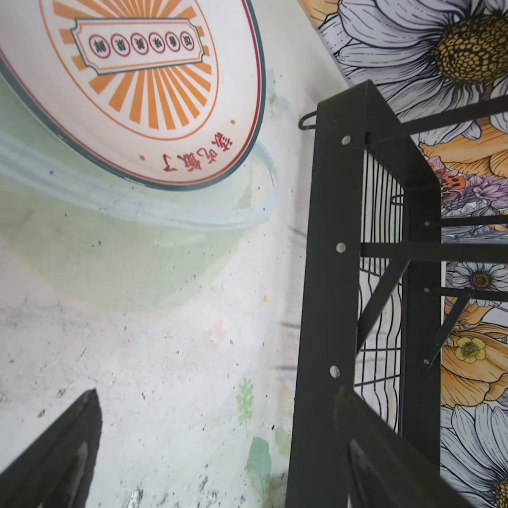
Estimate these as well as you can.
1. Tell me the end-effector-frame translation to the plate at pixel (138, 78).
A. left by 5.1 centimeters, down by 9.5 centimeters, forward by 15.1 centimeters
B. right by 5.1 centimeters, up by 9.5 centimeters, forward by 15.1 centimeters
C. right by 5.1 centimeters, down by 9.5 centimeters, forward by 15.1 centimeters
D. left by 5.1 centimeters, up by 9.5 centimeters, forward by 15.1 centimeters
D. left by 5.1 centimeters, up by 9.5 centimeters, forward by 15.1 centimeters
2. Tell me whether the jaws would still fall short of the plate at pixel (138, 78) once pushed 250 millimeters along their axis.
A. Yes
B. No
B. No
